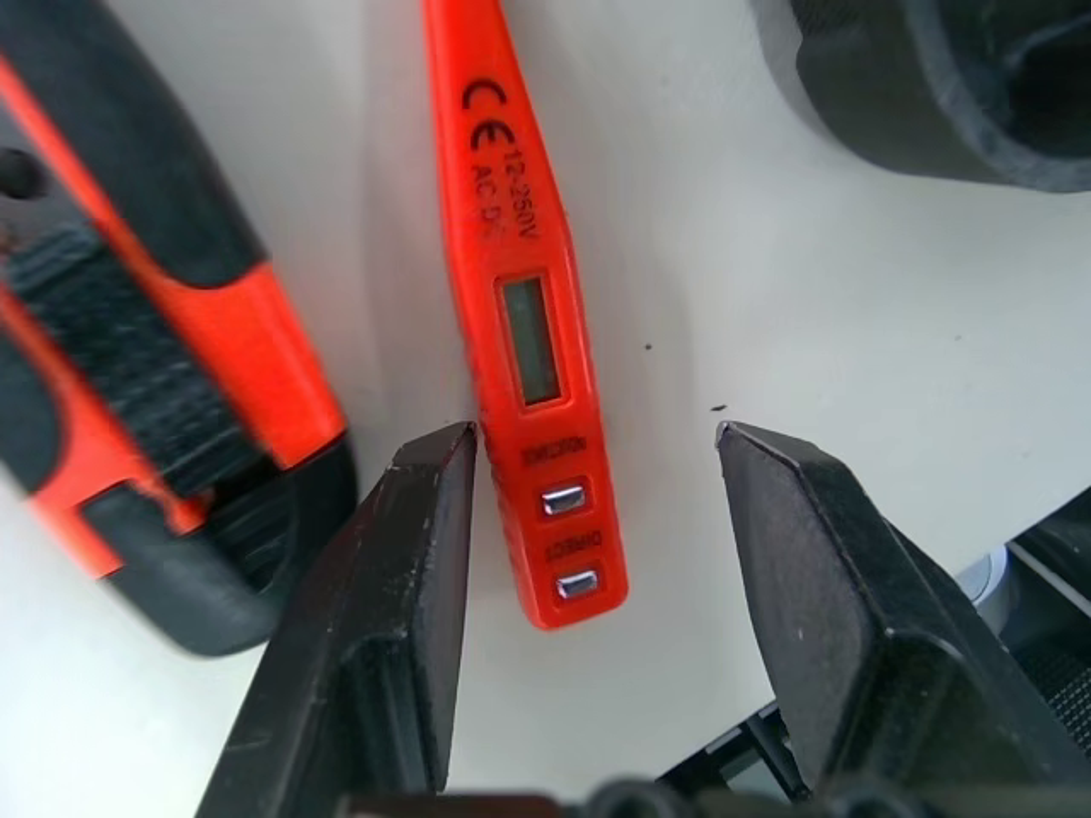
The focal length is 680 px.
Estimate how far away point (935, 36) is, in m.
0.073
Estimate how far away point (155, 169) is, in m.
0.070
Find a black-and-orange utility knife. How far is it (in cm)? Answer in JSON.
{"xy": [145, 367], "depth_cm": 7.3}
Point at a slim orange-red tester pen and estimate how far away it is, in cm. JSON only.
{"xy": [527, 324], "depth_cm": 9.0}
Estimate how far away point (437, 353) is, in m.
0.095
